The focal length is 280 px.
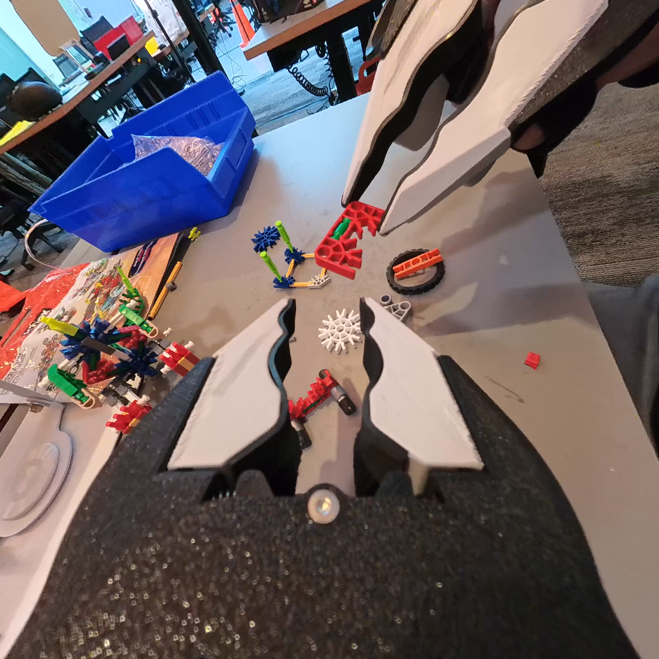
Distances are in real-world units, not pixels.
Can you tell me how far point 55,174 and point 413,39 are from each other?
293.8cm

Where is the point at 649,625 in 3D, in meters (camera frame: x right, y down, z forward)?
(0.124, 0.115, 0.107)

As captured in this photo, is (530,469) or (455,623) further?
(530,469)

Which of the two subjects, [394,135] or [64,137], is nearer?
[394,135]

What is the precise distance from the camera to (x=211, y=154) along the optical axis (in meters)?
0.434

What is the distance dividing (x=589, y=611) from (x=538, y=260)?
0.211 metres

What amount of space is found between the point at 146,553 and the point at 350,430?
0.150 m

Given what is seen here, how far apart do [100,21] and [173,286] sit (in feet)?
13.314

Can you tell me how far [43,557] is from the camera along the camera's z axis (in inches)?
8.48

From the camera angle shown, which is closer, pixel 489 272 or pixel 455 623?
pixel 455 623

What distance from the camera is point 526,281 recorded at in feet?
0.633

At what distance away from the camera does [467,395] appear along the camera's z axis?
0.259 ft

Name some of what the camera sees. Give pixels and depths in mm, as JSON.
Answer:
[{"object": "blue bin", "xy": [142, 185], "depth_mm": 352}, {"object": "white snowflake connector", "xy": [340, 330], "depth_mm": 226}, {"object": "printed bag", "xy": [58, 302], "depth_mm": 442}]

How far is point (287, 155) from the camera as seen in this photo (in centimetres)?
42.5

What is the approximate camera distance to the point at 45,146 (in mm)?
1749

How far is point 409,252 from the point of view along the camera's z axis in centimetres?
23.4

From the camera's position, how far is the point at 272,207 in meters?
0.363

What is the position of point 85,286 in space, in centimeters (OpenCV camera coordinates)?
(-37.7, -6.6, 42.7)
